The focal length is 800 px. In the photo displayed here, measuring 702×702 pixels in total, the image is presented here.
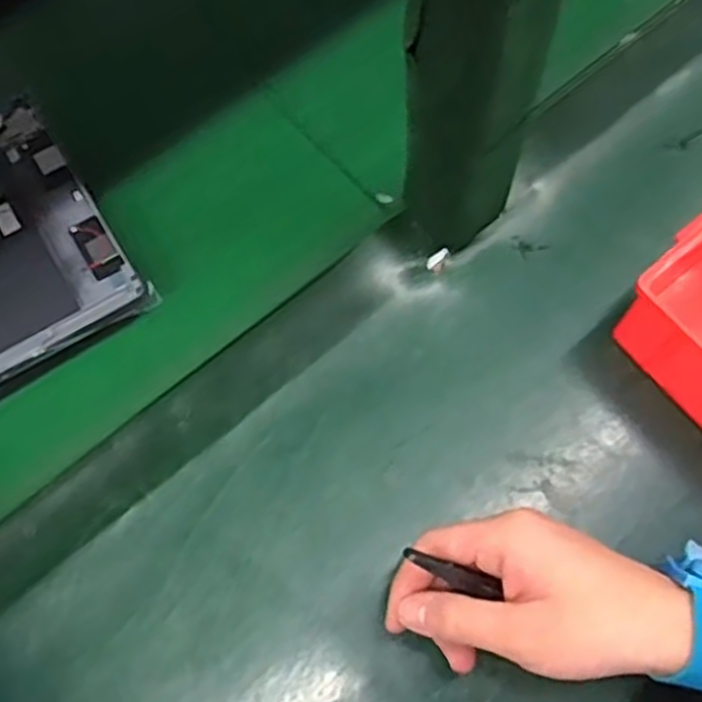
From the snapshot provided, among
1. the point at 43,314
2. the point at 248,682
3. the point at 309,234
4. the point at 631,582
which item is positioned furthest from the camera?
the point at 309,234

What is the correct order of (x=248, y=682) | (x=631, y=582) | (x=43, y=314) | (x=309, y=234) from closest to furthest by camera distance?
(x=631, y=582) → (x=248, y=682) → (x=43, y=314) → (x=309, y=234)

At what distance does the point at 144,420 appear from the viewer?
1.450 feet

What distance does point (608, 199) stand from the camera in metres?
0.490

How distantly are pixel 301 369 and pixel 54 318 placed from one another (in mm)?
139

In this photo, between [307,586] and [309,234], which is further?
[309,234]

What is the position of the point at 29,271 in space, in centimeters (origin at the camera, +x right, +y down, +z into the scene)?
(-18.3, -4.4, 45.4)

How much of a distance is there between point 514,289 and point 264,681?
252 mm

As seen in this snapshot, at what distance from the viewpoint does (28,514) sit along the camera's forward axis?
428 millimetres

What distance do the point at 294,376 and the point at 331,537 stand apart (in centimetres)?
9.3

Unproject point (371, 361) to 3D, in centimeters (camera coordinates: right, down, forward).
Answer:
(1.1, 0.6, 44.3)

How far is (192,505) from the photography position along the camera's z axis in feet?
1.366

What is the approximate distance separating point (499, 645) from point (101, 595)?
20.6cm

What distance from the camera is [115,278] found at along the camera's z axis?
17.65 inches

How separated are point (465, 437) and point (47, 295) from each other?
246 millimetres

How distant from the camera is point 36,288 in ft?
1.473

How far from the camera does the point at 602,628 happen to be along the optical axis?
33.1cm

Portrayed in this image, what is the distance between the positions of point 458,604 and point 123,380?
248mm

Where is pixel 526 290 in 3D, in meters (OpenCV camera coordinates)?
(0.101, -0.035, 0.461)

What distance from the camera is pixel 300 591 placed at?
1.312ft

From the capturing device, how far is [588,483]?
422 mm

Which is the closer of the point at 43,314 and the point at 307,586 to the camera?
the point at 307,586
